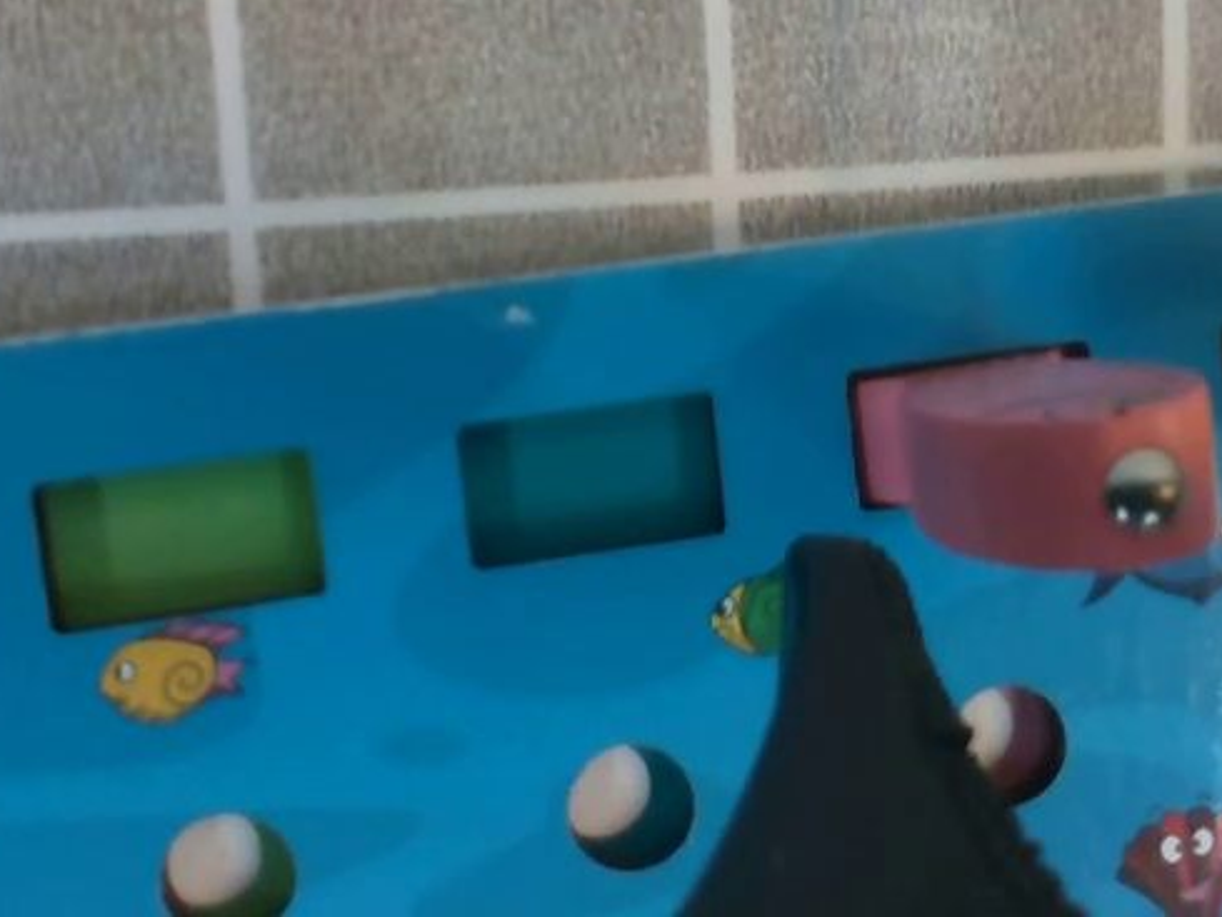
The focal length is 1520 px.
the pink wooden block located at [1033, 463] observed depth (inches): 4.8
